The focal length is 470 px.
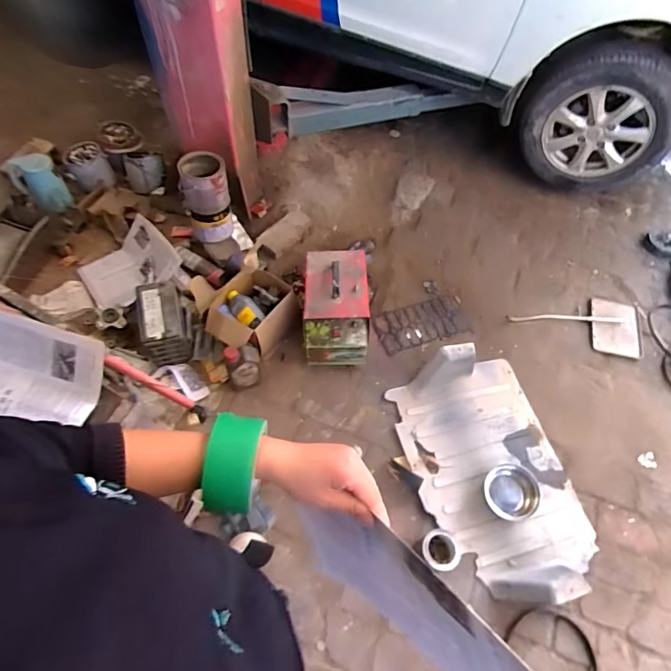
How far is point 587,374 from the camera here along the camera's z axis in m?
1.719

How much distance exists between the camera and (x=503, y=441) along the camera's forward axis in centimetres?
154.9

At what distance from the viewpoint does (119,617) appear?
231 mm

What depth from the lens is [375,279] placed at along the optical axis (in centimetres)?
189.7

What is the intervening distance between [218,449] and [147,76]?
2.484m

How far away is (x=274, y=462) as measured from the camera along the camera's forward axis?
0.482 meters

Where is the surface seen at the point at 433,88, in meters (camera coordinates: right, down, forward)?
(0.416, -1.053, 1.987)

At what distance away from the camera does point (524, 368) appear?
5.707 ft

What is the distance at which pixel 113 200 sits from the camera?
1804 mm

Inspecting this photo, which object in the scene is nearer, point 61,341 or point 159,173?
point 61,341

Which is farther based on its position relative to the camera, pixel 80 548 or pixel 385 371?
pixel 385 371

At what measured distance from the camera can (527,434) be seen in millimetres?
1578

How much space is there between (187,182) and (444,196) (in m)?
1.163

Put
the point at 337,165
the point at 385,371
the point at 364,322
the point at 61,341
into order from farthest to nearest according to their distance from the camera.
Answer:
the point at 337,165 → the point at 385,371 → the point at 364,322 → the point at 61,341

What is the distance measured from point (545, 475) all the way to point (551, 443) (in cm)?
12.4

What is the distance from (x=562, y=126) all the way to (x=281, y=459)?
6.568 feet

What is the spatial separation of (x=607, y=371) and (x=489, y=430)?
0.551 m

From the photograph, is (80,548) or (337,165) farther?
(337,165)

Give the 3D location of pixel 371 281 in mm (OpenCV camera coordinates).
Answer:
(144, -216, 1879)

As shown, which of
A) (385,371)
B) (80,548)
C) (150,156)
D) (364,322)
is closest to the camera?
(80,548)

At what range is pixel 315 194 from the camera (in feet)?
7.085

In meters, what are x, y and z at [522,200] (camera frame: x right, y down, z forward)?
(0.864, -0.624, 2.155)

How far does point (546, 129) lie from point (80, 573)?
2218mm
